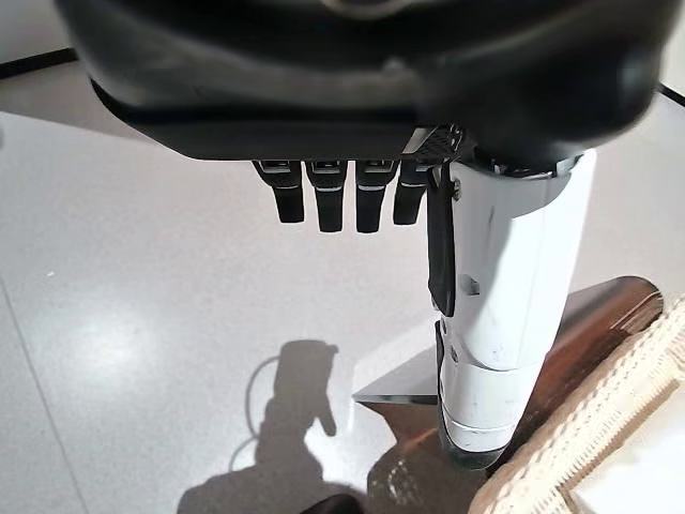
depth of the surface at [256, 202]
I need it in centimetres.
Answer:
76.2 cm
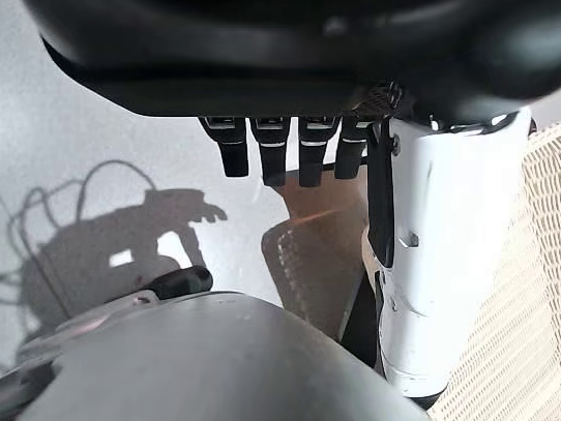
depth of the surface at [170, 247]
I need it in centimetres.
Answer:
59.1 cm
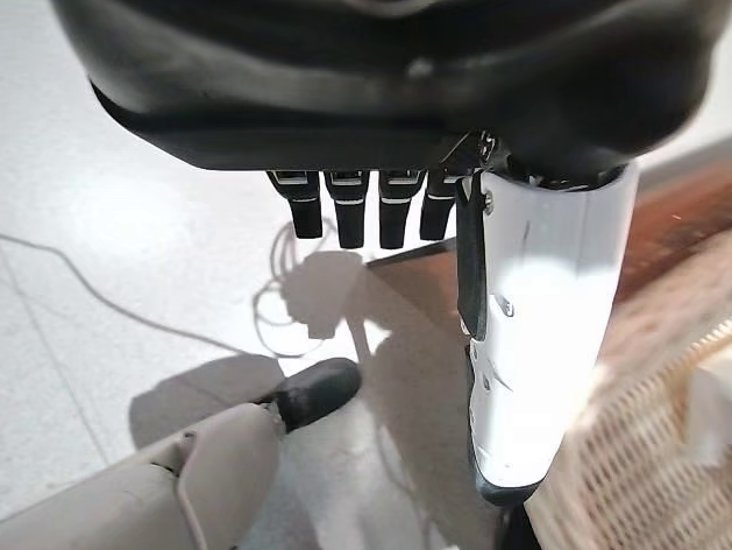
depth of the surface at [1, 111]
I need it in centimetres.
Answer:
49.2 cm
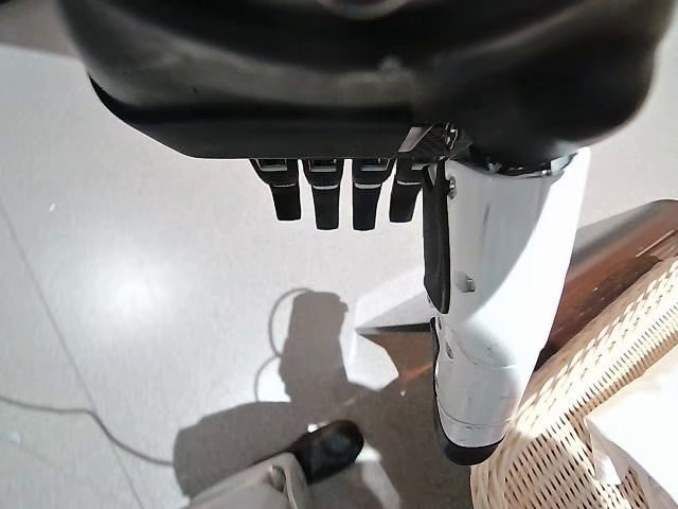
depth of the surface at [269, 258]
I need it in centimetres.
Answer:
62.7 cm
